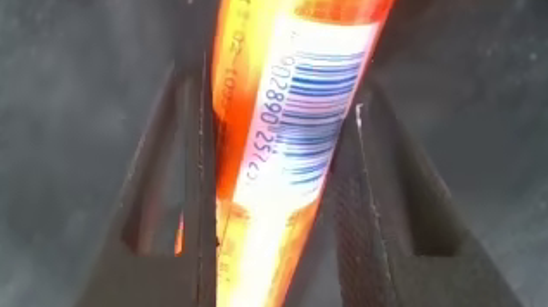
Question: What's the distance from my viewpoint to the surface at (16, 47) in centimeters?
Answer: 11.3 centimeters

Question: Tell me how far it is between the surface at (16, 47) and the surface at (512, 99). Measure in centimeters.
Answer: 10.6 centimeters

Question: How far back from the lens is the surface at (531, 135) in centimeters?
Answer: 12.9 centimeters

